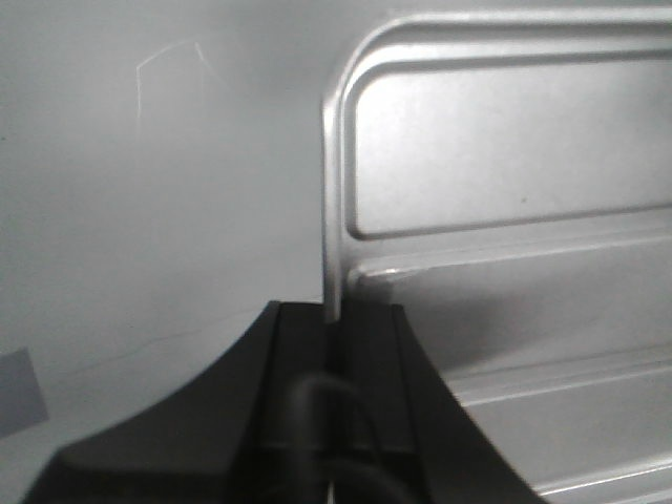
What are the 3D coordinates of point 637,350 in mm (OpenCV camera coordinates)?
(89, 34, 148)

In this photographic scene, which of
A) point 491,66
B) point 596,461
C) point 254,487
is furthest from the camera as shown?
point 596,461

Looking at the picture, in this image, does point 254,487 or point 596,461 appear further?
point 596,461

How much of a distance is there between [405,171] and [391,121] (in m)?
0.012

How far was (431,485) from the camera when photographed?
0.060 metres

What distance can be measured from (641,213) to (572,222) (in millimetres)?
19

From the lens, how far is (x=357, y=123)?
0.114 m

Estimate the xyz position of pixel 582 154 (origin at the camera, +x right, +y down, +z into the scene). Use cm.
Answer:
(6.2, -1.8, 12.6)

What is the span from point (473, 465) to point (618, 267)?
0.094 meters

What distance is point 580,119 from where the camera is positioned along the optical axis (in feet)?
0.406

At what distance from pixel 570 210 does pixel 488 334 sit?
38mm

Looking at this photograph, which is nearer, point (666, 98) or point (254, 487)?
point (254, 487)

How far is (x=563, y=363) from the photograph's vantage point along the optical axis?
0.146 meters

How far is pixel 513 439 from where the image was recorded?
0.148 meters

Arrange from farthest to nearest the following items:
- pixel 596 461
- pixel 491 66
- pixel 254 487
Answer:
pixel 596 461, pixel 491 66, pixel 254 487

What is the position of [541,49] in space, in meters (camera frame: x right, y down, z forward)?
(0.048, -0.040, 0.116)

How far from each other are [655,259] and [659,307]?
1.6 cm

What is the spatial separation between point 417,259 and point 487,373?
0.043m

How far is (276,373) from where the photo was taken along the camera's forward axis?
0.091 m

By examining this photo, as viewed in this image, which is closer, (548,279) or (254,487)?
(254,487)

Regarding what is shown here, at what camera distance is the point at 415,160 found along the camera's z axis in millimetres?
118

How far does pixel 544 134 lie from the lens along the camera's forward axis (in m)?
0.123

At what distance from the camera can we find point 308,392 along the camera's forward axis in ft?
0.280
